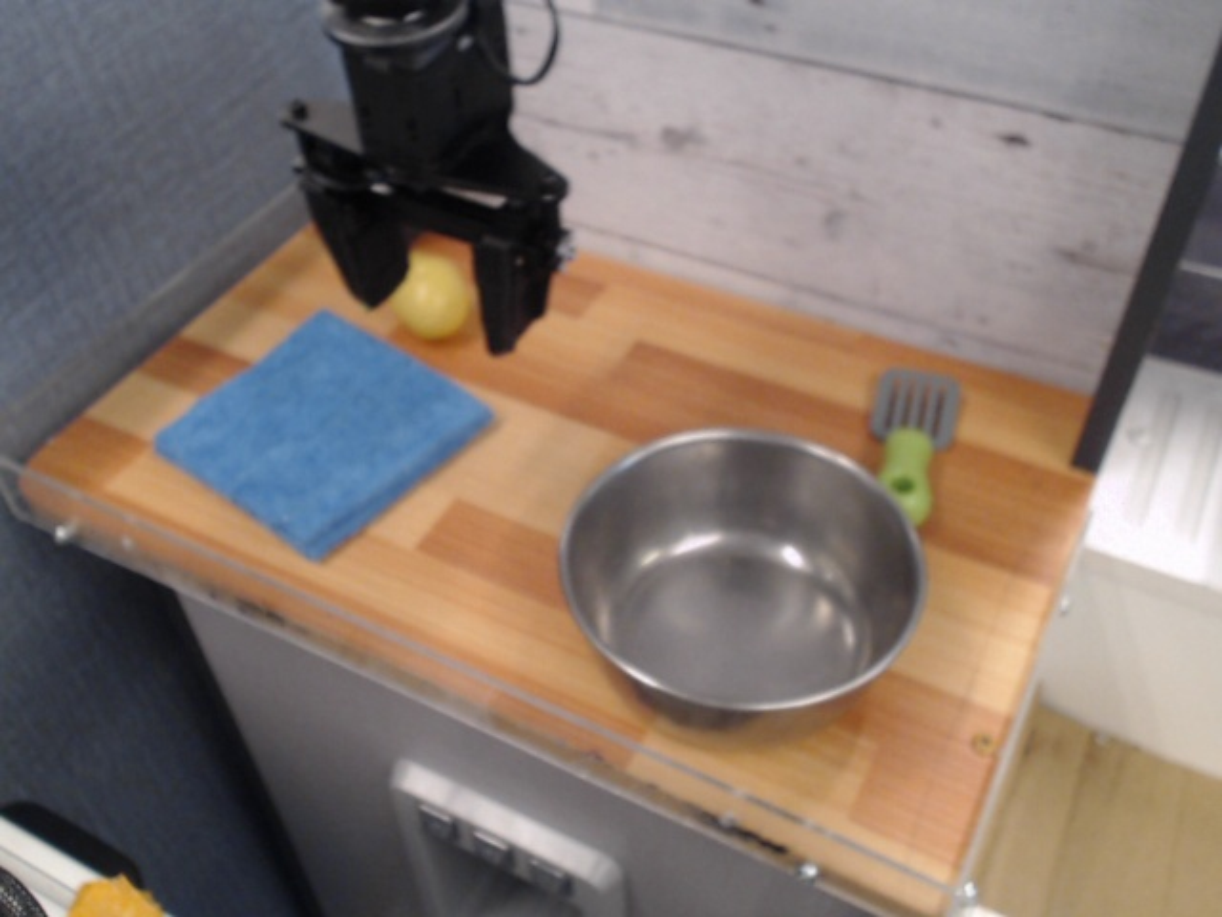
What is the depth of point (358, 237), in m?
0.390
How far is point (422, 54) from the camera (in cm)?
31.6
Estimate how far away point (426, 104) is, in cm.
33.1
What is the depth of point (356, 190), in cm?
38.1
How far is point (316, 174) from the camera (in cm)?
37.8
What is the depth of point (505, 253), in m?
0.352
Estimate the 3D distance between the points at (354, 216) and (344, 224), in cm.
0.5
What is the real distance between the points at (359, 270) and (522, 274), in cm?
7.0
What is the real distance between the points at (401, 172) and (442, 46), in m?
0.046
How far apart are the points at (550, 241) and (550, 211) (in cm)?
1.2
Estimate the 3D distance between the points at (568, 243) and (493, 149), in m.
0.037
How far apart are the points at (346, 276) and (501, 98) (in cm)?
8.5
